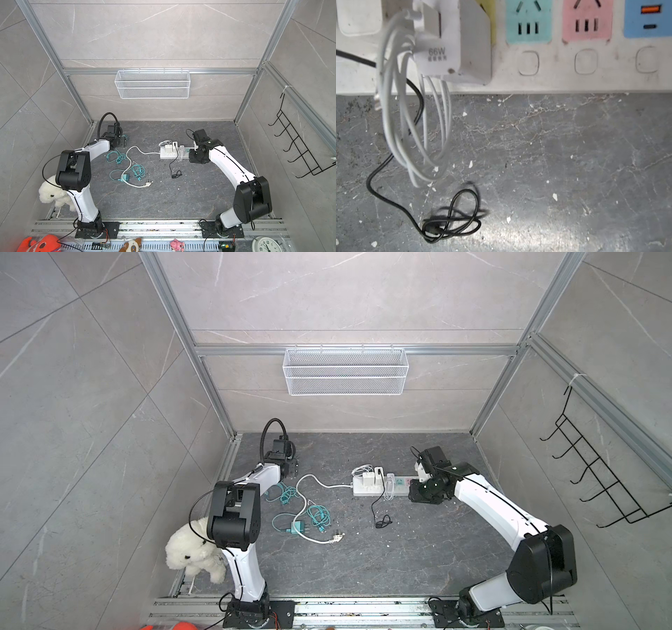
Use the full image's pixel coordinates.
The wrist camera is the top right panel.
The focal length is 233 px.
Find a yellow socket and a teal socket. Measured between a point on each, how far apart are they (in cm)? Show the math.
Yellow socket: pixel (490, 9), depth ~ 17.3 cm
Teal socket: pixel (528, 15), depth ~ 17.0 cm
Gap across the image ~ 2.9 cm
Depth gap = 17.3 - 17.0 = 0.3 cm
Distance = sqrt(gap across the image**2 + depth gap**2) = sqrt(2.9**2 + 0.3**2) = 2.9 cm
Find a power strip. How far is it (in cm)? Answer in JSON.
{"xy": [567, 77], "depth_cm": 17.1}
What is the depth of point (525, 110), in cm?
20.8
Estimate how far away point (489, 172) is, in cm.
22.1
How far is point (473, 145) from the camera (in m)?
0.220
